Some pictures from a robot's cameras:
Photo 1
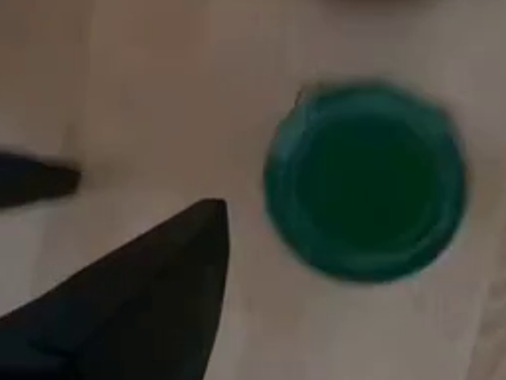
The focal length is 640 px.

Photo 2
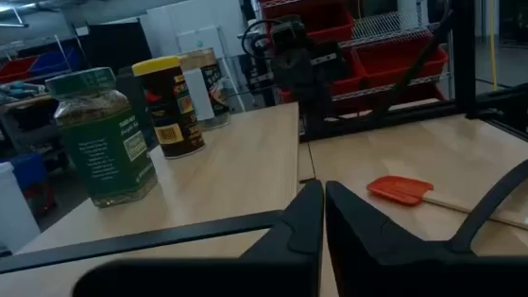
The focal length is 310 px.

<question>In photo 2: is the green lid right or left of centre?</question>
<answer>left</answer>
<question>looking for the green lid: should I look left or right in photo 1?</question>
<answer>right</answer>
